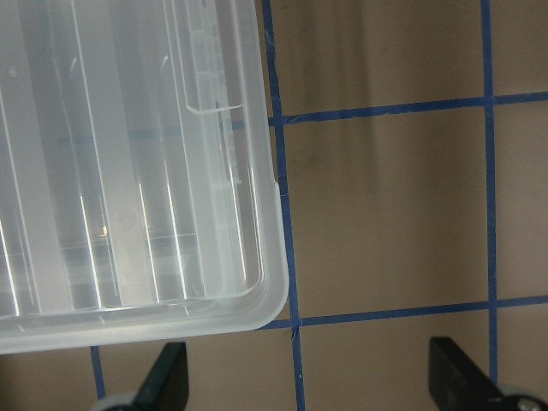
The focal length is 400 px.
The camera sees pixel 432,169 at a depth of 457 mm.
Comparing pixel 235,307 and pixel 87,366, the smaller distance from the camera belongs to pixel 235,307.
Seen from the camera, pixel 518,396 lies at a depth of 104 mm.
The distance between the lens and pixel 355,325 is 483 mm.
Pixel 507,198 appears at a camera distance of 462 mm.
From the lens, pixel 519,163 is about 456 mm away.
